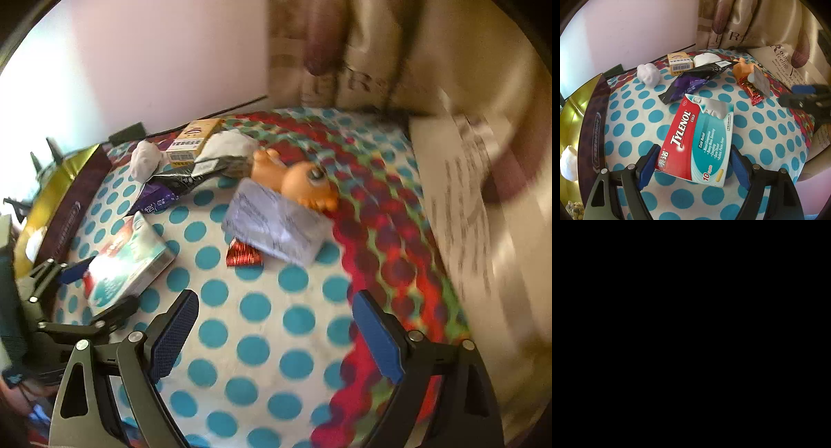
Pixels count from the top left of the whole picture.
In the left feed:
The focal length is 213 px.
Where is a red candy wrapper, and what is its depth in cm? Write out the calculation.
Position in the image: (242, 257)
Opposite edges: (226, 254), (260, 252)
Size in pixels = sqrt((260 - 226)^2 + (254 - 252)^2) = 34 px
True size ≈ 2.8 cm
Distance from the camera = focal length * true size / size in pixels = 213 * 2.8 / 34 = 17.5 cm
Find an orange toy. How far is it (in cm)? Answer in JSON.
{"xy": [297, 176], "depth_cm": 16.8}
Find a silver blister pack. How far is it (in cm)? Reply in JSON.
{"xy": [276, 227], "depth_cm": 16.0}
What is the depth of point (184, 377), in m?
0.12
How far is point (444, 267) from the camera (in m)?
0.16
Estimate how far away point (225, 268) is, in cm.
17.5
